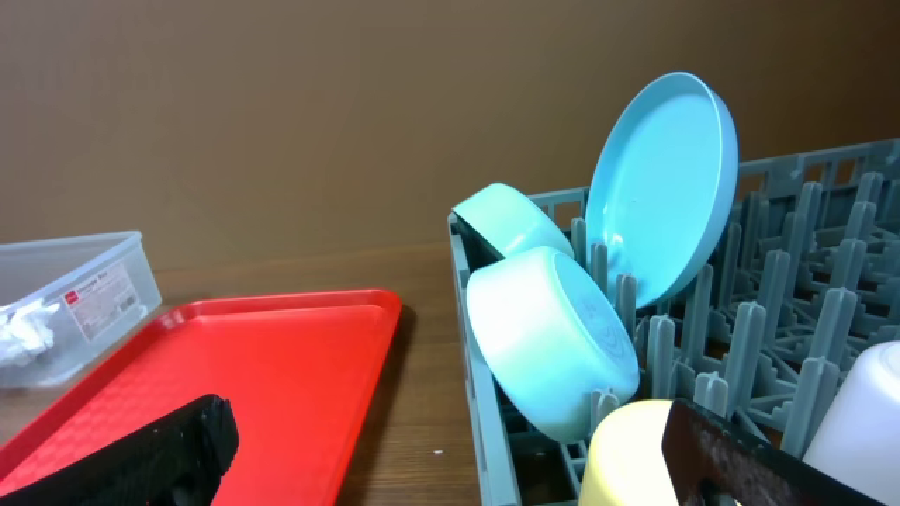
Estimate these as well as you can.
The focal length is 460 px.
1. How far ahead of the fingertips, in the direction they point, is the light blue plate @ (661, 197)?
About 11.3 inches.
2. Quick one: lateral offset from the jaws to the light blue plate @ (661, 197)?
Right: 6.9 inches.
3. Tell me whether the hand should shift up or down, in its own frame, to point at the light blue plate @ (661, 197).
Down.
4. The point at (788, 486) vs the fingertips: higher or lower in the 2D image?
Lower.
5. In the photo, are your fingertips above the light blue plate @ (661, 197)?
No.
